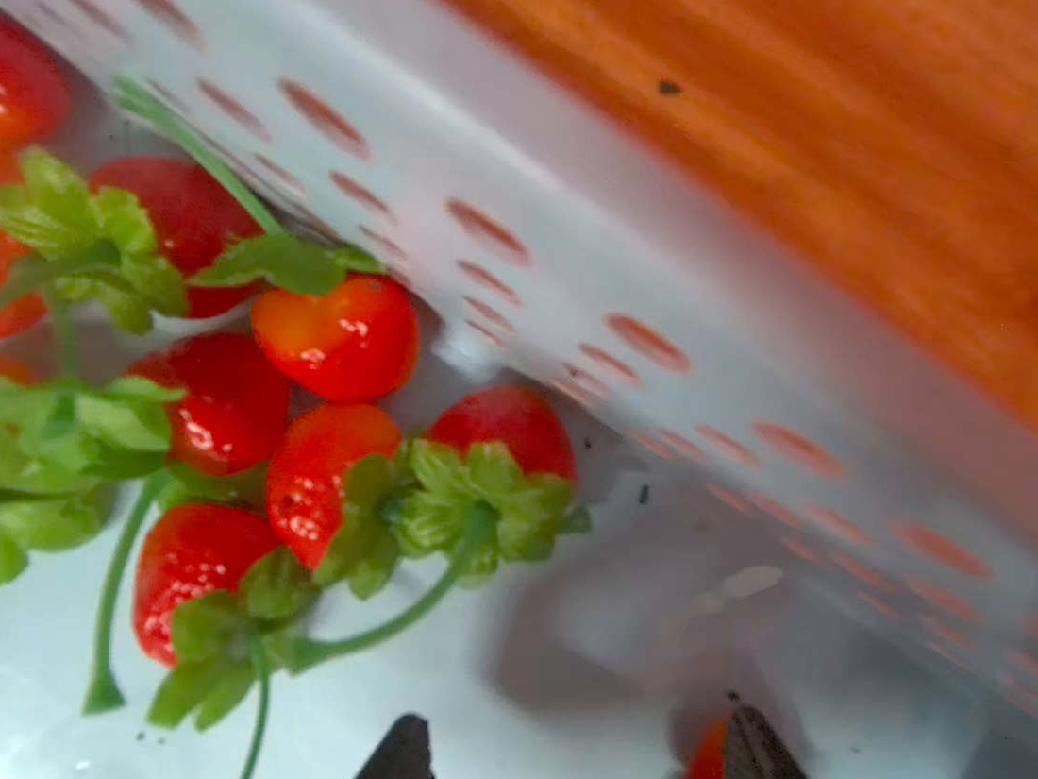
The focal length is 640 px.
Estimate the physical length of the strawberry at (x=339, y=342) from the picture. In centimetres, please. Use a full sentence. The real-world length of the strawberry at (x=339, y=342) comes to approximately 2.4 cm.
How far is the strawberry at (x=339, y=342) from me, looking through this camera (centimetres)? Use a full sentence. Judging by eye, the strawberry at (x=339, y=342) is 10.2 cm from the camera.
